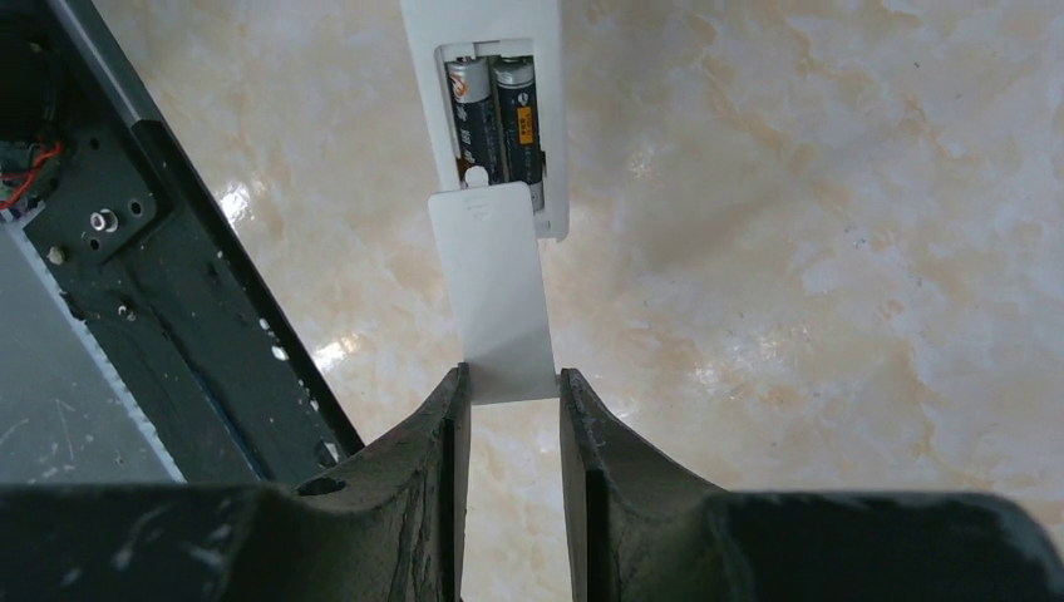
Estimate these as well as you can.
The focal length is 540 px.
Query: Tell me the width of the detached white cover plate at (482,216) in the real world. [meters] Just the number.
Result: 0.024
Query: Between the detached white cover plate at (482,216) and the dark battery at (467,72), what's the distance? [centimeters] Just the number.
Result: 3.4
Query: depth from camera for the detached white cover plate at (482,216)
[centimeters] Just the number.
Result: 12.9
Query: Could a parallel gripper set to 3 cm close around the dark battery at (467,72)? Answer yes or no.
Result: Yes
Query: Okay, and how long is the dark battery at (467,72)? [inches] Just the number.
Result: 1.0
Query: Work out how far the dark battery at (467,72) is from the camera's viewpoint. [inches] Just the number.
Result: 5.0
